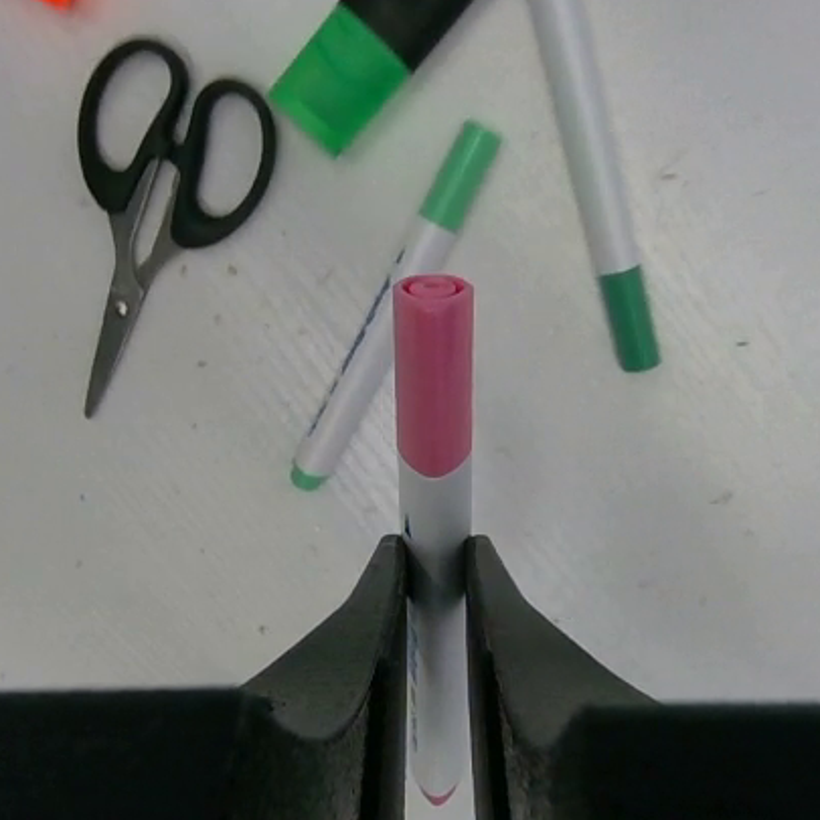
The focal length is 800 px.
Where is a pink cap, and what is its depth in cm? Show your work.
Position in the image: (432, 371)
Edges: (433, 274), (433, 476)
Size in the image = 476 - 274 = 202 px
Actual size ~ 3.3 cm
Depth = focal length * actual size / size in the image = 800 * 3.3 / 202 = 13.1 cm
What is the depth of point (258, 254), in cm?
24.3
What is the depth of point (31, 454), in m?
0.265
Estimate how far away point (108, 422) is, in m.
0.260
